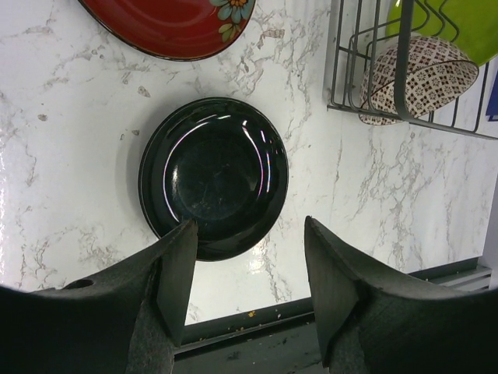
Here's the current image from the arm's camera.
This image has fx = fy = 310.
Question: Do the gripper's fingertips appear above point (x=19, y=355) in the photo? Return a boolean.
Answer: True

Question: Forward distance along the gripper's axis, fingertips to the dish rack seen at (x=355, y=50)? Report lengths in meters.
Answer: 0.287 meters

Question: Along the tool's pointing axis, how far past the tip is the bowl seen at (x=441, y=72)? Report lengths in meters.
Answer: 0.218 meters

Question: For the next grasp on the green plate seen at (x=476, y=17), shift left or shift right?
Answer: Right

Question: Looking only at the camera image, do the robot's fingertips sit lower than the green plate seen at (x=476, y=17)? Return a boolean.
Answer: True

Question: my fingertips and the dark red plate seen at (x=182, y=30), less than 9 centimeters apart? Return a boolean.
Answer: False

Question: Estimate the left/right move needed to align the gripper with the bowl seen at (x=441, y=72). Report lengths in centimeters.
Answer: 20.2 centimeters right

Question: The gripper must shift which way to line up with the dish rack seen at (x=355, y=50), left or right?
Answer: Right

